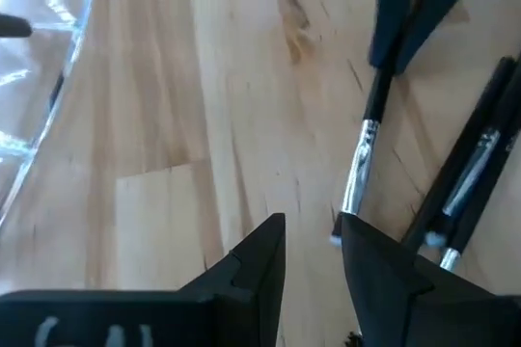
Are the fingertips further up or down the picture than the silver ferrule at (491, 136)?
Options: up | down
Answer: down
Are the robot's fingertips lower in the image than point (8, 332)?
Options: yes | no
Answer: no
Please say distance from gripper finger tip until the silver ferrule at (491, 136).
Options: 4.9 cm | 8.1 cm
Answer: 8.1 cm
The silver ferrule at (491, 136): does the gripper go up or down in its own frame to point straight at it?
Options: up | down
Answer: up
